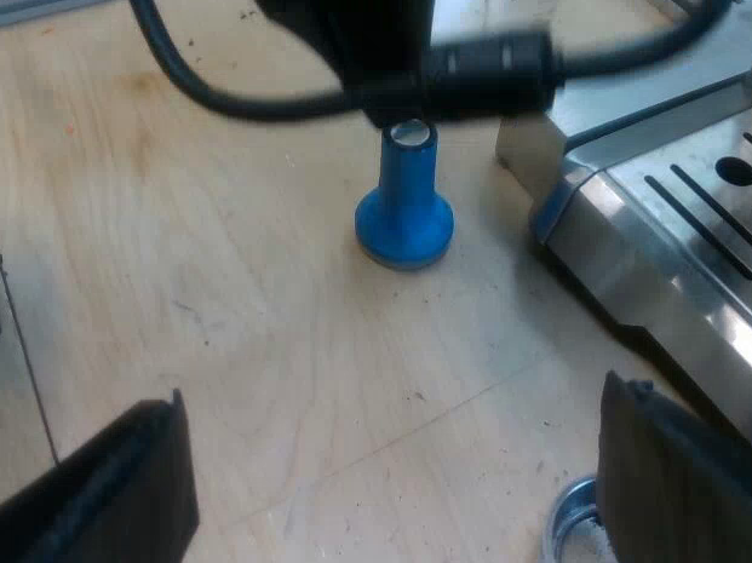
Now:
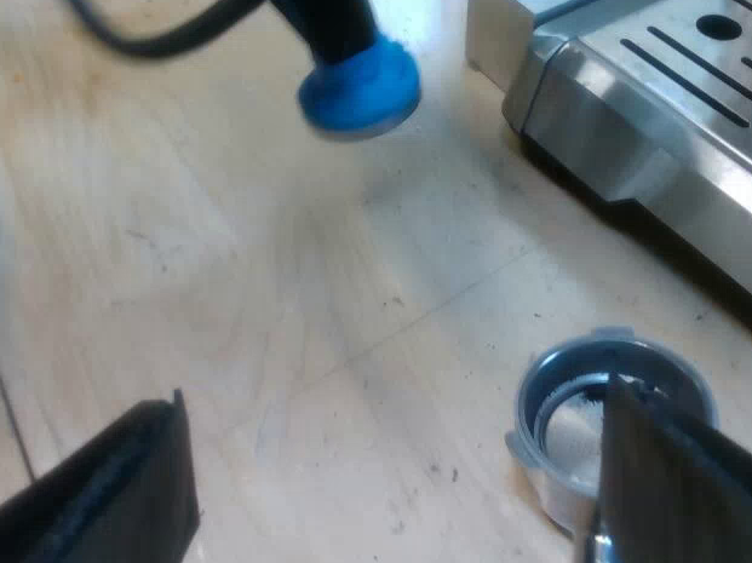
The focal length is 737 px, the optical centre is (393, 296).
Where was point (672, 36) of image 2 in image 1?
[693, 178]
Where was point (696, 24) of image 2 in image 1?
[716, 167]
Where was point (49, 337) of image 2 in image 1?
[97, 402]
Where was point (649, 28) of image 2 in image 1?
[672, 166]
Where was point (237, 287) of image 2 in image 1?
[274, 368]
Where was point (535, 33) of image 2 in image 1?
[566, 157]
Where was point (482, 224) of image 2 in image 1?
[502, 327]
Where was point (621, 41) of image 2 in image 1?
[646, 178]
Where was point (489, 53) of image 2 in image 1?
[519, 159]
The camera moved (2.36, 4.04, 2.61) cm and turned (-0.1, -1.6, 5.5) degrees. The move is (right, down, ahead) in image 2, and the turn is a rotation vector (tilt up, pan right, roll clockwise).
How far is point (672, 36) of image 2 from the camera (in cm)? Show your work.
Same point in image 1: (693, 178)
Lens distortion: small
Corrected for the turn = (693, 178) rotated by (0.1, 1.6, -5.5) degrees = (704, 146)
Parallax in y = 146 - 36 = 110 px
Pixels from centre = 146 - 296 = -150 px
Depth = (focal length × move down - pixels from centre × move ahead) / parallax = (737 × 4.04 - (-150) × 2.61) / 110 = (2977.48 - (-391.5)) / 110 = 3368.98 / 110 = 30.6 cm
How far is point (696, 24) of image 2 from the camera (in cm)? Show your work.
Same point in image 1: (716, 167)
Lens distortion: small
Corrected for the turn = (716, 167) rotated by (0.1, 1.6, -5.5) degrees = (727, 132)
Parallax in y = 132 - 24 = 108 px
Pixels from centre = 132 - 296 = -164 px
Depth = (focal length × move down - pixels from centre × move ahead) / parallax = (737 × 4.04 - (-164) × 2.61) / 108 = (2977.48 - (-428.04)) / 108 = 3405.52 / 108 = 31.5 cm
